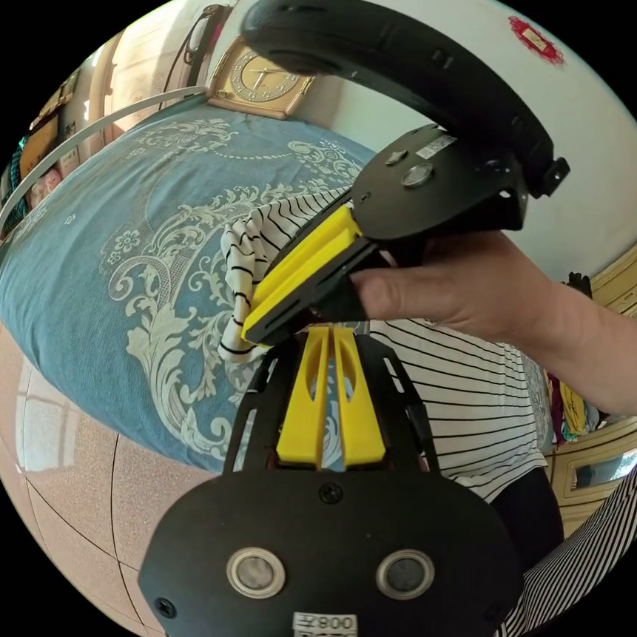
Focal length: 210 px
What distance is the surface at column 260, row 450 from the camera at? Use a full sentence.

The z-distance from the camera to the surface at column 260, row 450 is 5.9 centimetres.

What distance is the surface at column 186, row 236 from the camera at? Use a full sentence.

The z-distance from the camera to the surface at column 186, row 236 is 22.6 centimetres.

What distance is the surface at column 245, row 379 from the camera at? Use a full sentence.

The z-distance from the camera to the surface at column 245, row 379 is 17.8 centimetres.

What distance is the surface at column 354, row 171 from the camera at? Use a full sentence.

The z-distance from the camera to the surface at column 354, row 171 is 49.1 centimetres.

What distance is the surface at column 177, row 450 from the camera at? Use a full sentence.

The z-distance from the camera to the surface at column 177, row 450 is 13.7 centimetres.

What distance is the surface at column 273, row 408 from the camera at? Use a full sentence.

The z-distance from the camera to the surface at column 273, row 408 is 7.4 centimetres.

